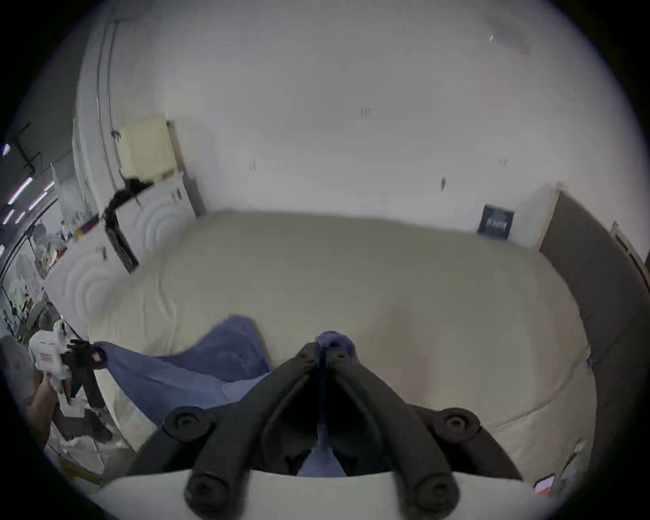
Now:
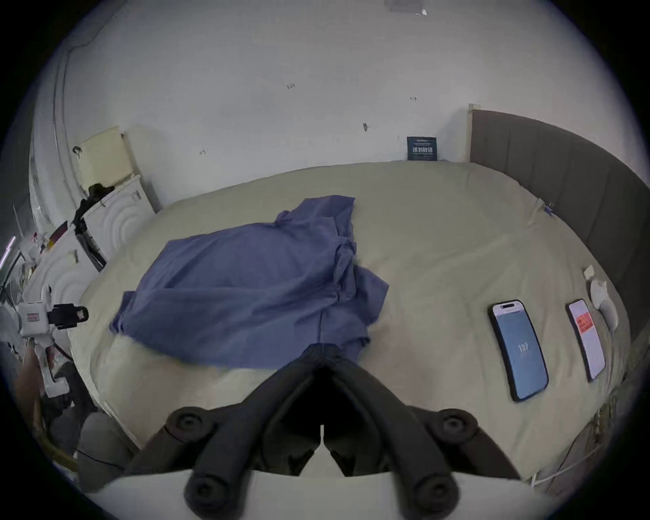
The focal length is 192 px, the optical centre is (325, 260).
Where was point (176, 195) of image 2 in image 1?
[222, 201]
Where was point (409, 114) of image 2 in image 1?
[494, 179]
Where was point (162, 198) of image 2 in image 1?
[206, 201]
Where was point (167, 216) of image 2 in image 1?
[206, 230]
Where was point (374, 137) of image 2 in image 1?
[450, 198]
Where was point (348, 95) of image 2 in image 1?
[430, 140]
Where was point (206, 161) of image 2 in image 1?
[256, 177]
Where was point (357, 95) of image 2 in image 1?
[441, 143]
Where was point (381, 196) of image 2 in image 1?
[439, 320]
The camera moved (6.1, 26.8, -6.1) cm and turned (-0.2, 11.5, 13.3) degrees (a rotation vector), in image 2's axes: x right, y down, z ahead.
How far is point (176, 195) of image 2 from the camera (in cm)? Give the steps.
Match in image 1: (222, 201)
Lens distortion: too large to triangulate
Depth by eye ≈ 112.1 cm
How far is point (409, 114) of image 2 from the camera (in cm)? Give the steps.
Match in image 1: (494, 179)
Lens distortion: too large to triangulate
Depth by eye ≈ 74.7 cm
